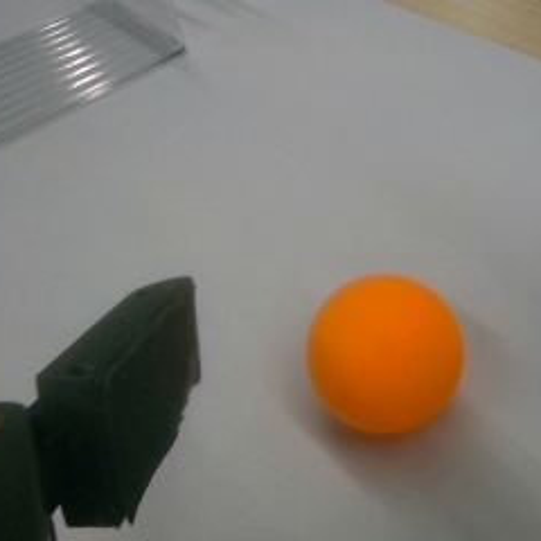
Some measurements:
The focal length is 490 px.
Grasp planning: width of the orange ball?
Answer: 39 millimetres
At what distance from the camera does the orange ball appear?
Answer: 114 millimetres
